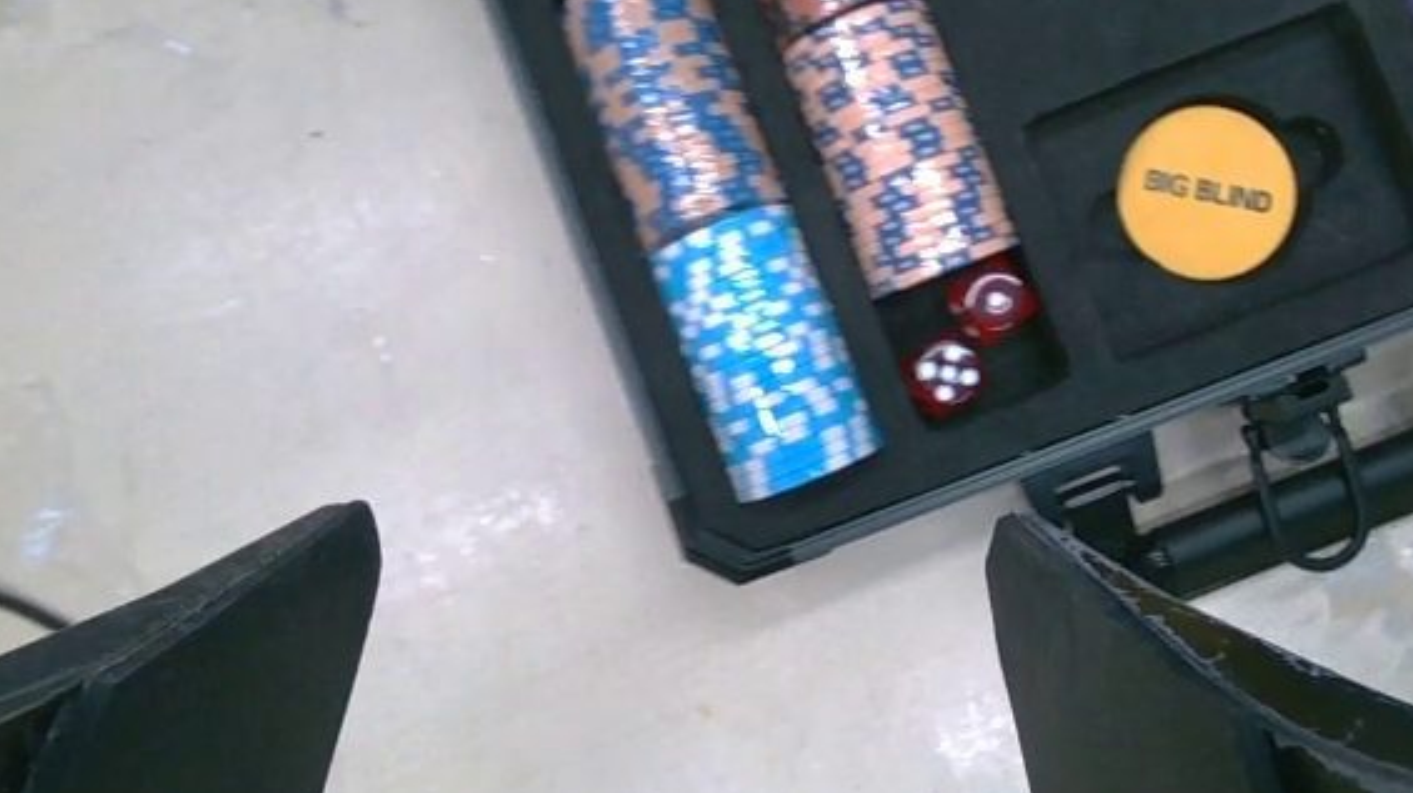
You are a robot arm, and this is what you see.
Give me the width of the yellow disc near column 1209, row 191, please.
~5cm.
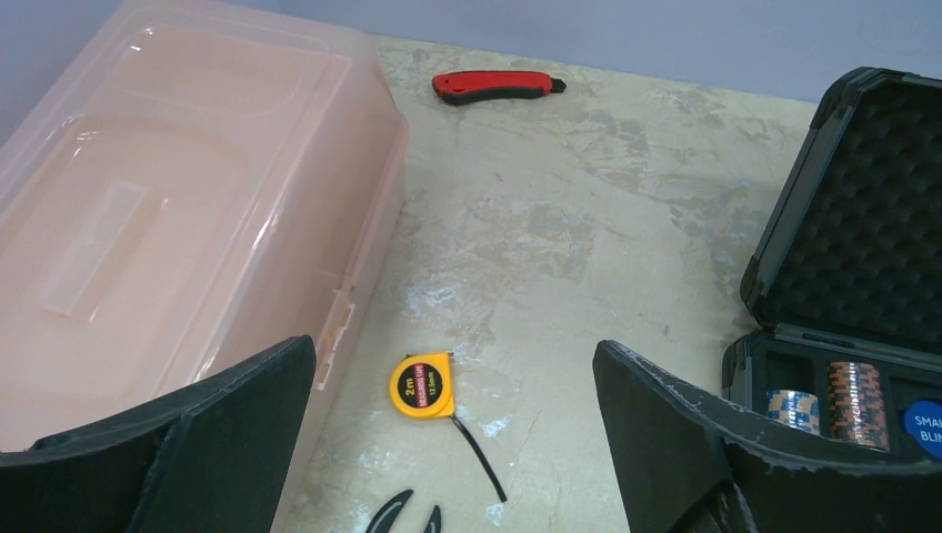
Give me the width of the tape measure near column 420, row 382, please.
~5cm.
